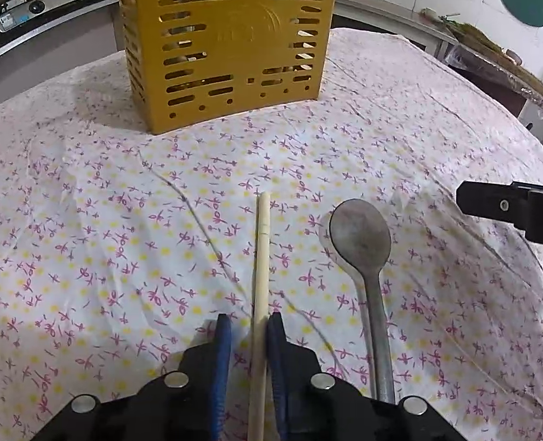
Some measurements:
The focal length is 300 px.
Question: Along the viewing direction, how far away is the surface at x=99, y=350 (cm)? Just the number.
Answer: 10.4

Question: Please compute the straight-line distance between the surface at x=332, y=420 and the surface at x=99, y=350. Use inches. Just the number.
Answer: 3.9

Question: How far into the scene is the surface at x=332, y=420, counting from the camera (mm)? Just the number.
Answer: 59

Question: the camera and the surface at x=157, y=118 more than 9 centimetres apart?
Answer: Yep.

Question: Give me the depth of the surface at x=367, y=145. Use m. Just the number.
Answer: 0.217

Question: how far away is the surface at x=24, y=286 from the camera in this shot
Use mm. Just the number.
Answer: 113

